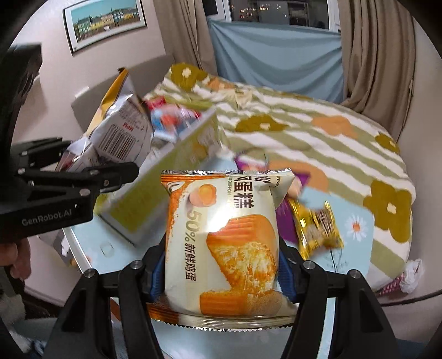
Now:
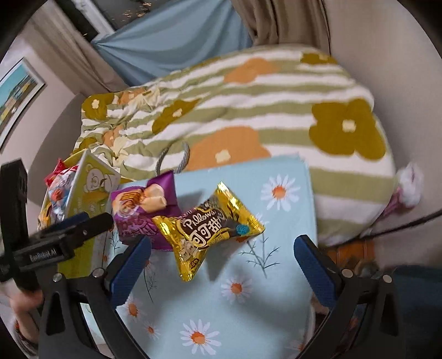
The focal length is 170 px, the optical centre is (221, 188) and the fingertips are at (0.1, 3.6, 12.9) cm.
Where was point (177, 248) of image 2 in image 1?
[301, 230]
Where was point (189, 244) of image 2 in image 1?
[316, 231]
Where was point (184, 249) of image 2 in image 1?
[310, 233]
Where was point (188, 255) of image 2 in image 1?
[311, 239]
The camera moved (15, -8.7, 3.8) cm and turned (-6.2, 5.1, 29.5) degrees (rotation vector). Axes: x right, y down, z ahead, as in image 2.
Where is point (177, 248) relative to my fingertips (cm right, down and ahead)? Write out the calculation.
Match in image 1: (301, 230)
Lens distortion: too large to triangulate
Depth by eye ≈ 17.2 cm
Right of the camera ≈ -4.8 cm
Down from the camera ≈ 6.6 cm
From the fingertips = (right, down, depth) - fingertips = (-4.8, 6.6, 17.2) - (0.1, 3.6, 12.9) = (-4.9, 3.0, 4.3) cm
Between the fingers? no
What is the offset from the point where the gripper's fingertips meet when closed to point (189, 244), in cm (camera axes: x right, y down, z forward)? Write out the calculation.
Match in image 1: (316, 231)
Lens distortion: too large to triangulate
Depth by eye ≈ 16.7 cm
Right of the camera ≈ -3.3 cm
Down from the camera ≈ 5.8 cm
From the fingertips = (right, down, depth) - fingertips = (-3.3, 5.8, 16.7) - (0.1, 3.6, 12.9) = (-3.4, 2.2, 3.8) cm
Between the fingers? no
